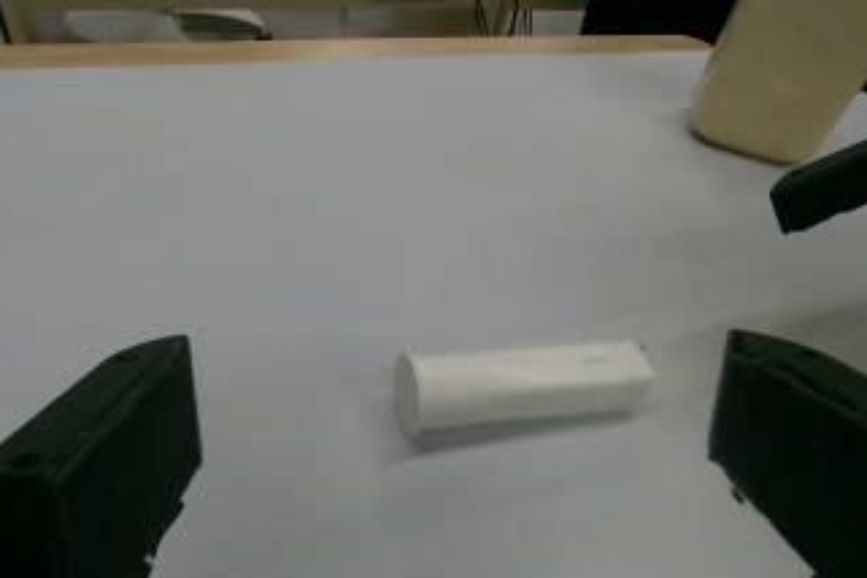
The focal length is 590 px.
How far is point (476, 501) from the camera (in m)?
0.184
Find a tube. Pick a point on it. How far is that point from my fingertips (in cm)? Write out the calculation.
Where the fingertips would meet: pixel (442, 363), depth ≈ 11.4 cm
Tube: pixel (522, 387), depth ≈ 19.3 cm
Ahead = object depth − fingertip depth = 19.3 − 11.4 = 7.9 cm
Right of the fingertips ≈ 3.3 cm
Down from the fingertips ≈ 1.3 cm
Straight-line distance = √(ahead² + right² + down²) = √(7.9² + 3.3² + 1.3²) = 8.7 cm
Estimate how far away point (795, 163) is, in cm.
39.5
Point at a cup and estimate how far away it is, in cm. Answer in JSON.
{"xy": [792, 68], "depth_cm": 35.0}
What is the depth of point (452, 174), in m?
0.327
